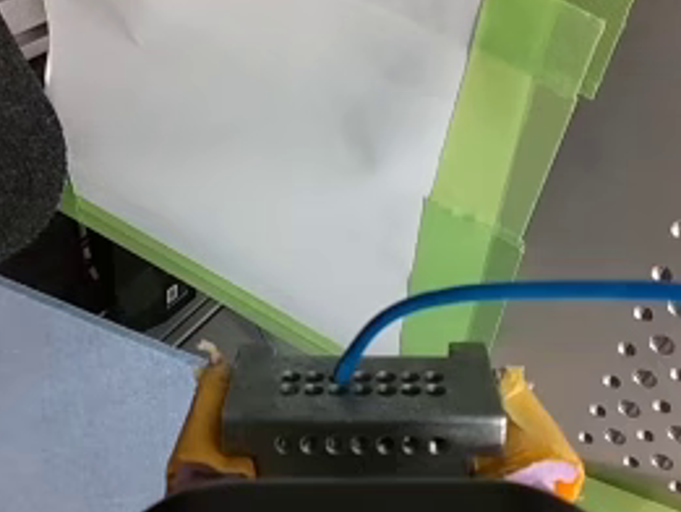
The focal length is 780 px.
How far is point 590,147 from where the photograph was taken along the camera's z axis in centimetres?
25.5

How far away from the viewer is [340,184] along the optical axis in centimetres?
33.7

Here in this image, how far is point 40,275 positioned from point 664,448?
71.3 centimetres

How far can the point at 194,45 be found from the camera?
14.09 inches

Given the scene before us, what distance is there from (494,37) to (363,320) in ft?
0.567

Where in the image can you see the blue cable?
(627, 296)

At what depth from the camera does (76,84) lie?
1.461ft

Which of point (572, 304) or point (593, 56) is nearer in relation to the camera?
point (593, 56)

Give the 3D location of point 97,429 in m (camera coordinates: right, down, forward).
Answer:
(-0.157, 0.112, 0.507)

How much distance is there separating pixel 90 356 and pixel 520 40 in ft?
1.065

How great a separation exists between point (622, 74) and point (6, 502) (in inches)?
22.82

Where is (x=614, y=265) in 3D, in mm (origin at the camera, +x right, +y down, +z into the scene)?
(97, 3, 276)

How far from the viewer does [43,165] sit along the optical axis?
1.543 feet

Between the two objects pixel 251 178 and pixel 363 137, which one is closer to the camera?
pixel 363 137

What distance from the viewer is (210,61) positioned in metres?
0.355

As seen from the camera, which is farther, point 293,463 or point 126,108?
point 126,108

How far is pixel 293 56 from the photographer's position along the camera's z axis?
31.7 centimetres

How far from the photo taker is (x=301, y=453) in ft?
0.393
